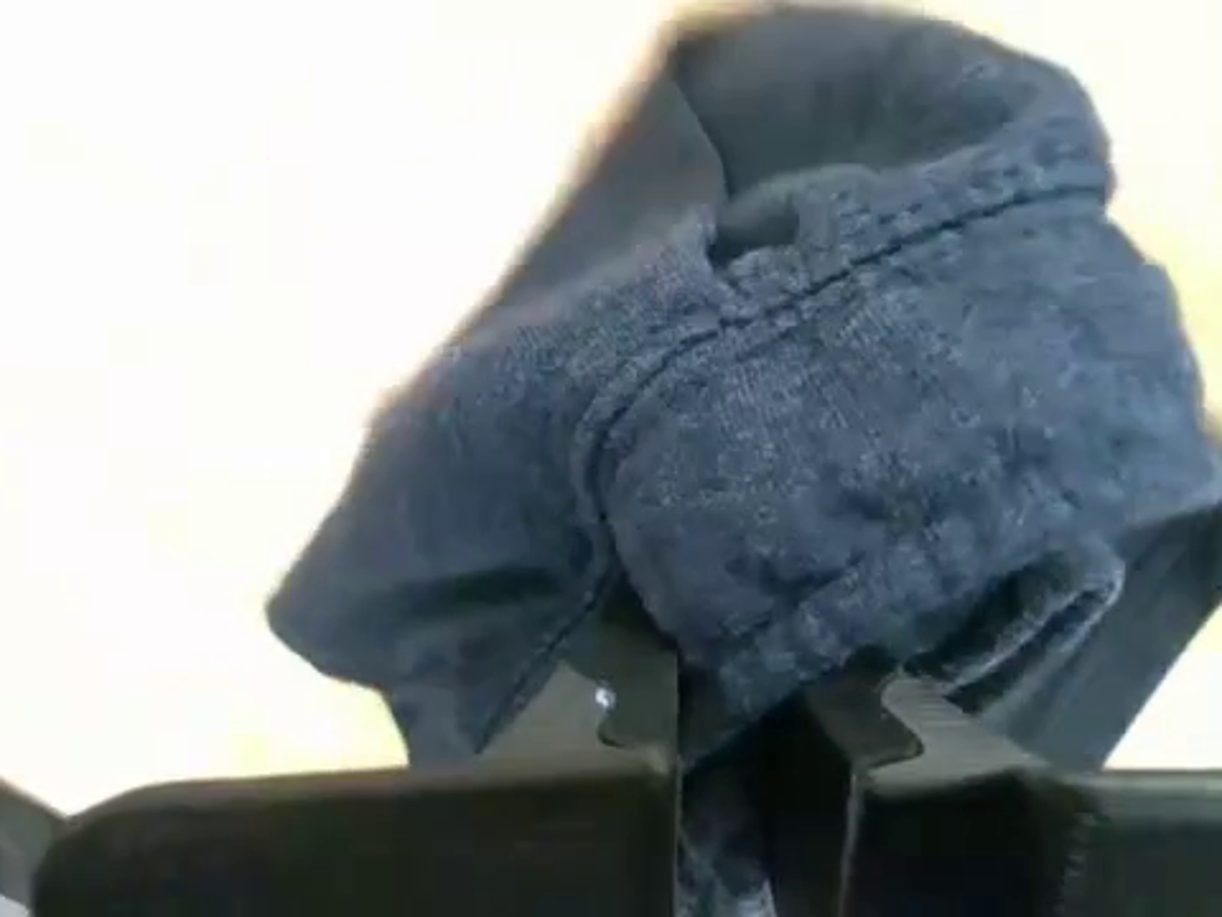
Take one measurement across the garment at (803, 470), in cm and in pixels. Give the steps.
Actual size ≈ 17.5 cm
Edge pixels: (532, 250), (1080, 694)
Apparent size = √((1080 - 532)² + (694 - 250)²) = 705 px
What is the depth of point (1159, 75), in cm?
19.4
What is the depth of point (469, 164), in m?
0.203
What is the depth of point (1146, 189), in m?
0.198
